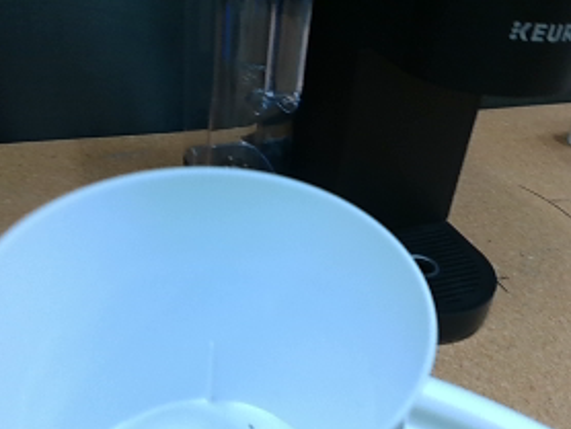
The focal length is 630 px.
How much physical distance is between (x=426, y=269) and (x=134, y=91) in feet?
1.245

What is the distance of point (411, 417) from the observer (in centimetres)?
17.9

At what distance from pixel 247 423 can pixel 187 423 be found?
0.047ft

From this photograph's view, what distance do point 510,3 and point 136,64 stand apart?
1.445ft

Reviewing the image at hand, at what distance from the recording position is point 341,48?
0.452 metres

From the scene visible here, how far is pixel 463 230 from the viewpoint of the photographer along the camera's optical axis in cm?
60.4

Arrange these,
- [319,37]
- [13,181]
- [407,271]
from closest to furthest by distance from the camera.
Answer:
[407,271]
[319,37]
[13,181]

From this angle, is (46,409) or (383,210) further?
(383,210)

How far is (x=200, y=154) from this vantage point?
55.6 centimetres

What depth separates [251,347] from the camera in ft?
0.497

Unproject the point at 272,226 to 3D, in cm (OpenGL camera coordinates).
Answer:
(-0.3, -0.3, -13.4)

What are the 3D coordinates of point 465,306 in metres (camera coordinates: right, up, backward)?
(0.132, -0.068, -0.463)

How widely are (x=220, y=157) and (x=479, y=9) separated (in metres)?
0.252

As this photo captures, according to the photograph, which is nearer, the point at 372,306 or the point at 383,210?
the point at 372,306

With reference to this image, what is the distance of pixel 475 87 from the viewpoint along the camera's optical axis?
0.361m

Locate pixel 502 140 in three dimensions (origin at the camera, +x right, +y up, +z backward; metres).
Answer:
(0.271, 0.092, -0.788)

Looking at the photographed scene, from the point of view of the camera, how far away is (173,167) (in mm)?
655

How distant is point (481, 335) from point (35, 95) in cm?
49.4

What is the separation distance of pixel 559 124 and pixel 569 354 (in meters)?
0.469

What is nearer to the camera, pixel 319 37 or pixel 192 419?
pixel 192 419

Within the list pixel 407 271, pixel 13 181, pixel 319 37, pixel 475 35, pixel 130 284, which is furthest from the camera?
pixel 13 181

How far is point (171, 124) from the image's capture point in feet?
2.373

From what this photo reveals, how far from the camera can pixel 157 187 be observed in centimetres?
12.7
